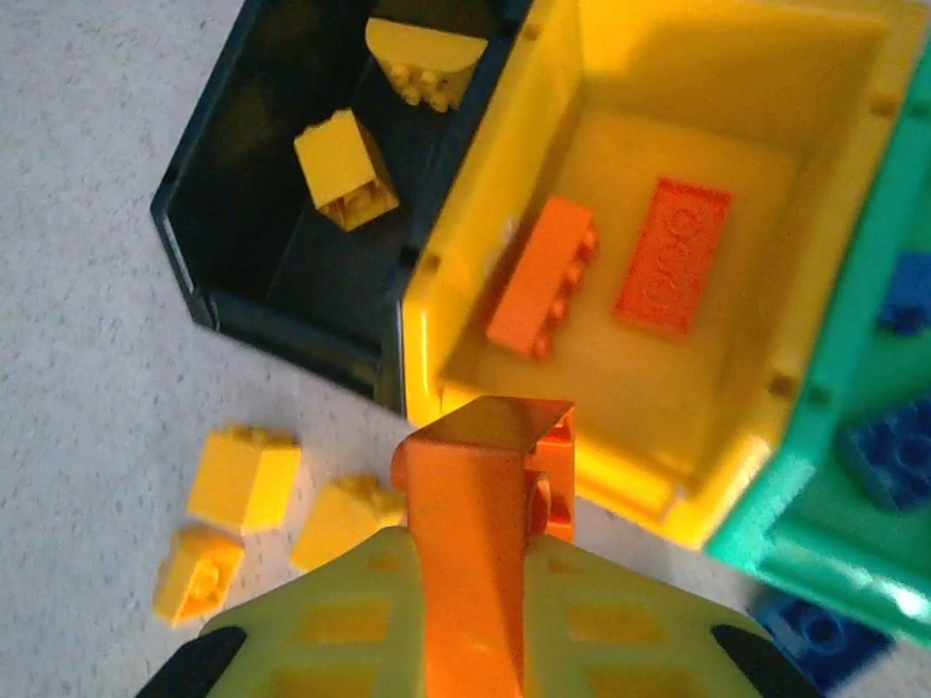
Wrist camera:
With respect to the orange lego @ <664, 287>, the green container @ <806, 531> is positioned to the right in the frame.
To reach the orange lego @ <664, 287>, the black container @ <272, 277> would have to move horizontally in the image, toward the right.
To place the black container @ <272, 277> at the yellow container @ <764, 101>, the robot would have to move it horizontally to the right in the image.
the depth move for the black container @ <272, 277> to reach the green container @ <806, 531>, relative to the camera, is closer
